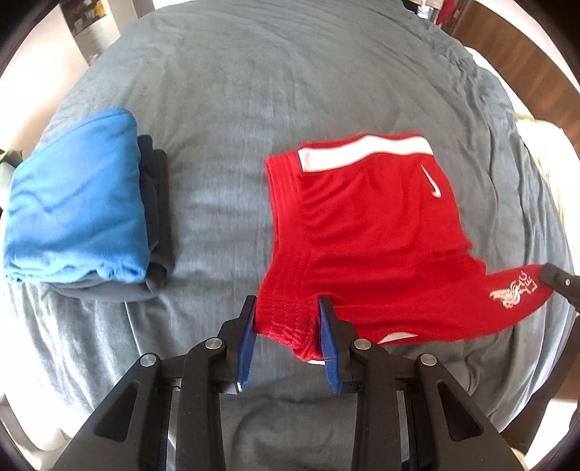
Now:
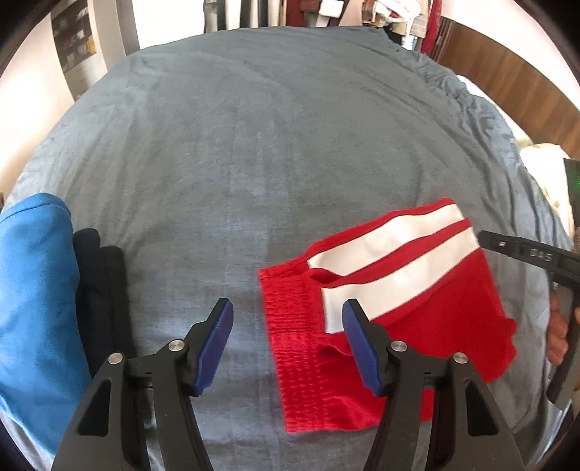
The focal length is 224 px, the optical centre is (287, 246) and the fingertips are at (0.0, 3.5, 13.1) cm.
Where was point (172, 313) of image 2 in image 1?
[203, 187]
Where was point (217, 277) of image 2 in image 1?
[237, 163]
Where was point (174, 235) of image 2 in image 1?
[207, 140]
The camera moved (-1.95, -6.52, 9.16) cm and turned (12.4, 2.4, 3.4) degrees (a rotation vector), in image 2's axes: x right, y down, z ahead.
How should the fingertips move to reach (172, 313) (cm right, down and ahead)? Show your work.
Same point in image 1: (203, 187)
Lens distortion: too large to triangulate
Estimated depth ≈ 16.1 cm
Right of the camera ≈ -9.5 cm
Down from the camera ≈ 5.5 cm
From the fingertips = (right, down, depth) − fingertips = (-9.5, 5.5, 16.1) − (0.0, 3.5, 13.1) = (-9.5, 2.0, 3.0) cm
Between the fingers? no
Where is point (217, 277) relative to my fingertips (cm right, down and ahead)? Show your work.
Same point in image 1: (237, 163)
Lens distortion: too large to triangulate
Estimated depth ≈ 17.8 cm
Right of the camera ≈ -5.8 cm
Down from the camera ≈ 2.6 cm
From the fingertips = (right, down, depth) − fingertips = (-5.8, 2.6, 17.8) − (0.0, 3.5, 13.1) = (-5.8, -0.9, 4.7) cm
Between the fingers? no
